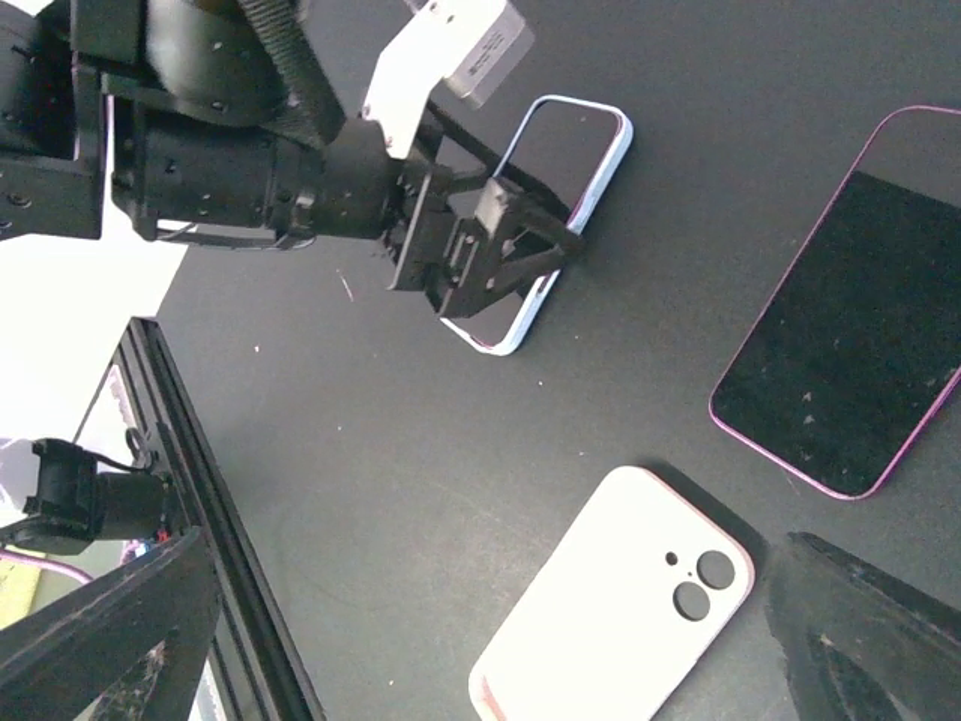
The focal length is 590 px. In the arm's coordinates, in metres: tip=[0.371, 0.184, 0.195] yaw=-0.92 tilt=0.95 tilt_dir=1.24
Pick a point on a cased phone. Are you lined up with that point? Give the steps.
Cased phone: pixel (572, 141)
Where the gripper would land if lowered vertically: (773, 549)
Gap right in the image ≈ -0.080 m
Gap up in the image ≈ 0.229 m
Image right, in the arm's axes = (cos(yaw), sin(yaw)) = (cos(-0.92), sin(-0.92)) = (0.606, -0.796)
Image up, in the arm's axes = (-sin(yaw), cos(yaw)) = (0.796, 0.606)
Move = gap right × image right + gap up × image up = -0.080 × (0.606, -0.796) + 0.229 × (0.796, 0.606) = (0.134, 0.202) m
Target = tip + move = (0.371, 0.184) + (0.134, 0.202) = (0.505, 0.386) m
Distance to move = √(0.134² + 0.202²) = 0.242 m
Lined up (within 0.02 m)? 0.242 ≥ 0.02, so no
